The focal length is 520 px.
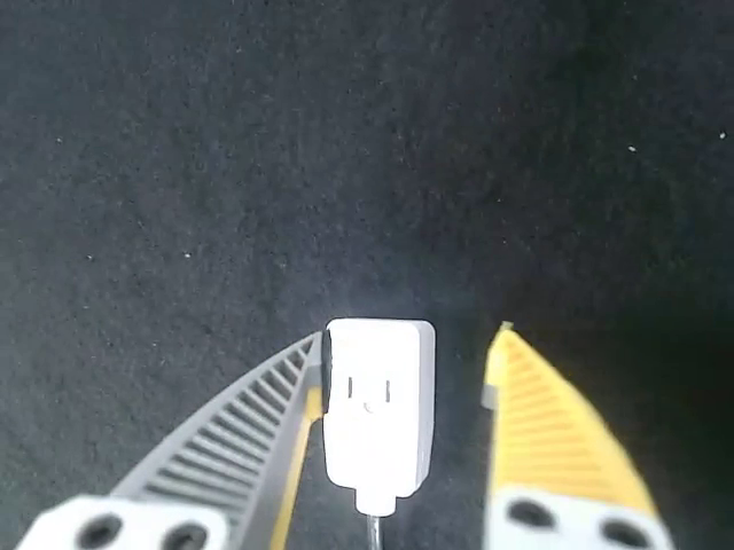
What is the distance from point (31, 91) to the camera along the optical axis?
0.807 feet

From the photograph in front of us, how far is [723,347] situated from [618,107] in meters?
0.071

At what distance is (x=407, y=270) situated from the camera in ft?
0.559

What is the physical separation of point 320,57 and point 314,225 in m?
0.060

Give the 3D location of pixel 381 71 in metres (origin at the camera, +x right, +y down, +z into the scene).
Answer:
(0.009, -0.067, 0.178)

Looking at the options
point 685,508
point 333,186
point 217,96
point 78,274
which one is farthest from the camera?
point 78,274

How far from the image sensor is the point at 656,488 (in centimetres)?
14.0

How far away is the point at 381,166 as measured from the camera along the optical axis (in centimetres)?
17.6

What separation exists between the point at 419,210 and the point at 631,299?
0.219ft

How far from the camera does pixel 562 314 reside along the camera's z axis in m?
0.151

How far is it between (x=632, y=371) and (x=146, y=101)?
20.4cm

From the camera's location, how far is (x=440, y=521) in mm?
162

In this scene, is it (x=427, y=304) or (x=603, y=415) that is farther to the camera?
(x=427, y=304)

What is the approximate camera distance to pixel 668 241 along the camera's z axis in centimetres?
14.2

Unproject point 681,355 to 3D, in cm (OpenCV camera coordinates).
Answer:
(8.7, 2.3, 13.9)

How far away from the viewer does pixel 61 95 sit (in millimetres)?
238

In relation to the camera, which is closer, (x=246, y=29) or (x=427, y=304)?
(x=427, y=304)
